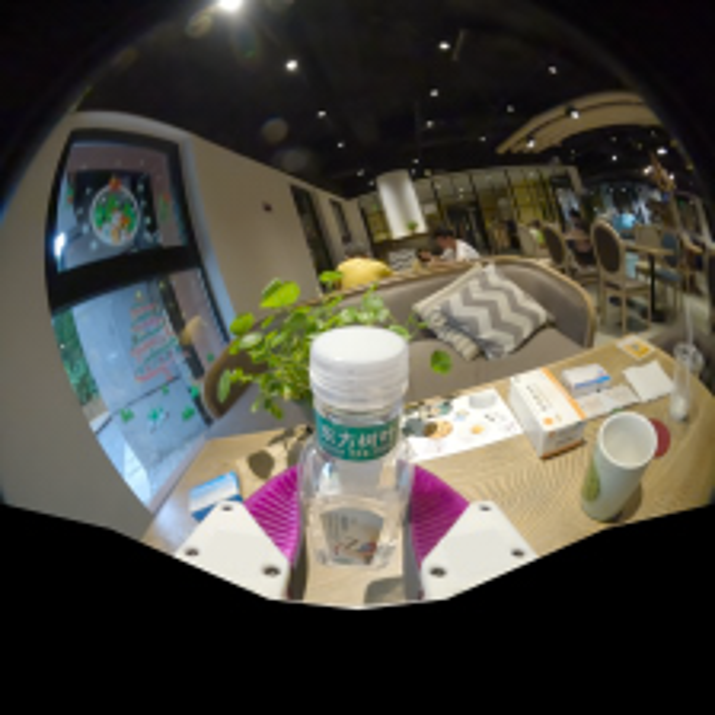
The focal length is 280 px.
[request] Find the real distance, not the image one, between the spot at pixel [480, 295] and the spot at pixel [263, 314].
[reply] 155.8 centimeters.
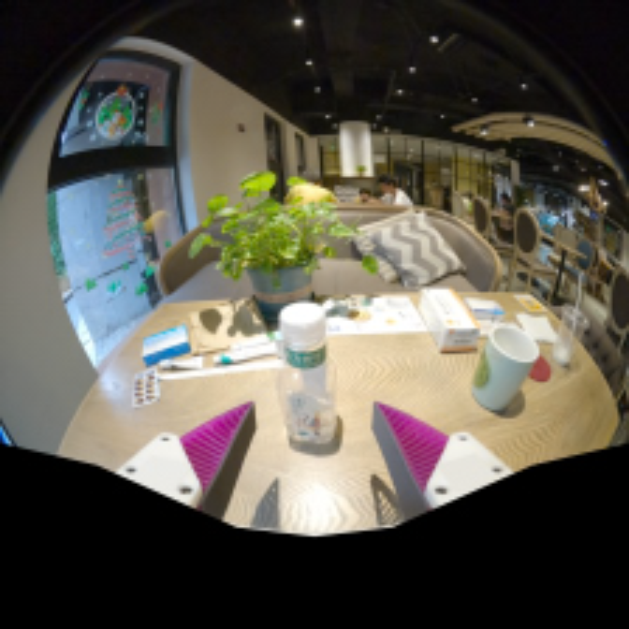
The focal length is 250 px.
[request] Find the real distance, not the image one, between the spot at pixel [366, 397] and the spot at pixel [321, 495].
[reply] 15.3 centimeters.
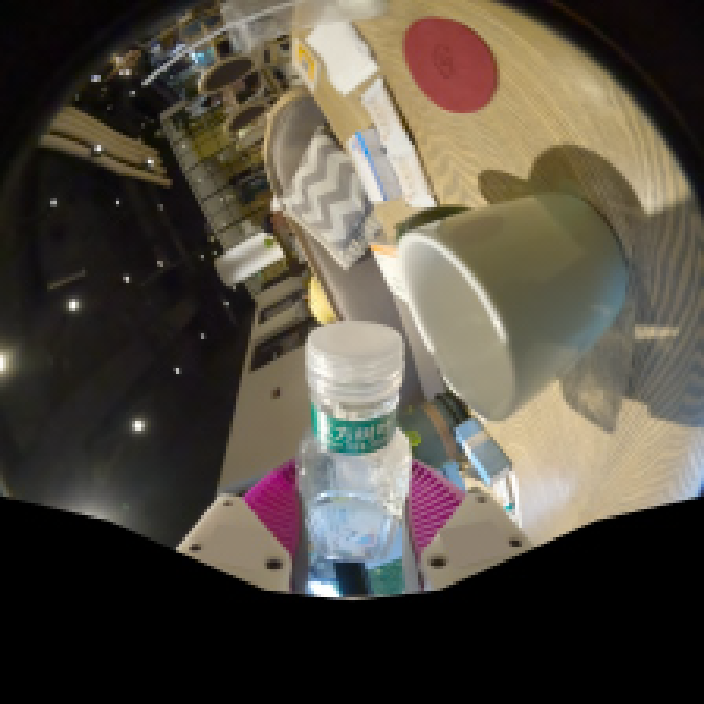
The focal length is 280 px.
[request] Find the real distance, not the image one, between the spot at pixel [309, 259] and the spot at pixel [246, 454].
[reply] 181.2 centimeters.
